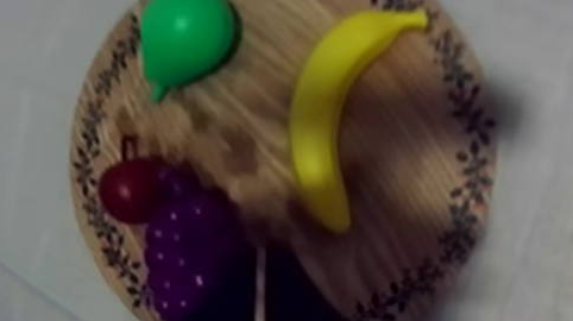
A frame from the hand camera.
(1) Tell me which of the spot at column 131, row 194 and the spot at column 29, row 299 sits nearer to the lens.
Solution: the spot at column 131, row 194
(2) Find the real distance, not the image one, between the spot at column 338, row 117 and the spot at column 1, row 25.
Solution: about 35.9 cm
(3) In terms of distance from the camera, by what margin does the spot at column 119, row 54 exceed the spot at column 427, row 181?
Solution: about 6.2 cm
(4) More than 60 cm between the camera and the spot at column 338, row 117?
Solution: nope
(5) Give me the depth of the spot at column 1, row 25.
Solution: about 39.2 cm
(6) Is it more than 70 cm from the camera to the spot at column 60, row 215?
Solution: nope
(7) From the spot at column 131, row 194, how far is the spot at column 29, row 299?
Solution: about 17.8 cm
